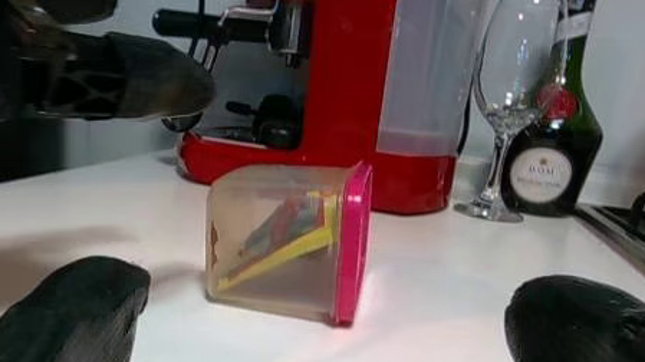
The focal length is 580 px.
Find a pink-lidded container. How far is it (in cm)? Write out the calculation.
Pixel: (283, 242)
Opposite edges: (205, 235), (366, 245)
Span in the image = sqrt((366 - 205)**2 + (245 - 235)**2) = 161 px
Actual span ~ 7.5 cm
Distance from the camera = focal length * actual span / span in the image = 580 * 7.5 / 161 = 27.0 cm
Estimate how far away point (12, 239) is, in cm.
33.3
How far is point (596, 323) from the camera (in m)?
0.078
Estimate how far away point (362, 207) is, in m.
0.243
